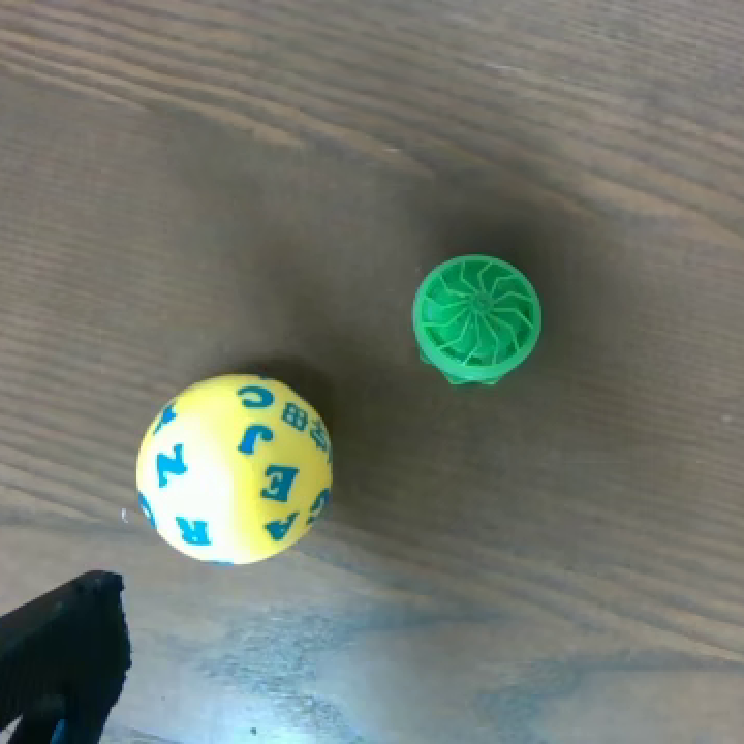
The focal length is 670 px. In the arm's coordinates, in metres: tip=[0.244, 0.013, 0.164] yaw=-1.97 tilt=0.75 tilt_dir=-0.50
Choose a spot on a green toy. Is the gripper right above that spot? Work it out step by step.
Green toy: pixel (476, 300)
Spot straight below the gripper: (392, 585)
Offset right in the picture ~ 0.029 m
Offset up in the picture ~ 0.109 m
Picture right, in the arm's axes = (cos(yaw), sin(yaw)) = (cos(-1.97), sin(-1.97)) = (-0.389, -0.921)
Picture up, in the arm's axes = (-sin(yaw), cos(yaw)) = (0.921, -0.389)
Move = offset right * picture right + offset up * picture up = 0.029 * (-0.389, -0.921) + 0.109 * (0.921, -0.389) = (0.089, -0.069) m
Target = tip + move = (0.244, 0.013) + (0.089, -0.069) = (0.333, -0.056) m
Length of the move = sqrt(0.089**2 + (-0.069)**2) = 0.113 m
Lined up (within 0.02 m)? 0.113 >= 0.02, so no
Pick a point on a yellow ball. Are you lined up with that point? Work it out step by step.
Yellow ball: pixel (236, 443)
Spot straight below the gripper: (392, 585)
Offset right in the picture ~ -0.052 m
Offset up in the picture ~ 0.043 m
Picture right, in the arm's axes = (cos(yaw), sin(yaw)) = (cos(-1.97), sin(-1.97)) = (-0.389, -0.921)
Picture up, in the arm's axes = (-sin(yaw), cos(yaw)) = (0.921, -0.389)
Move = offset right * picture right + offset up * picture up = -0.052 * (-0.389, -0.921) + 0.043 * (0.921, -0.389) = (0.060, 0.031) m
Target = tip + move = (0.244, 0.013) + (0.060, 0.031) = (0.304, 0.044) m
Length of the move = sqrt(0.060**2 + 0.031**2) = 0.068 m
Lined up (within 0.02 m)? 0.068 >= 0.02, so no
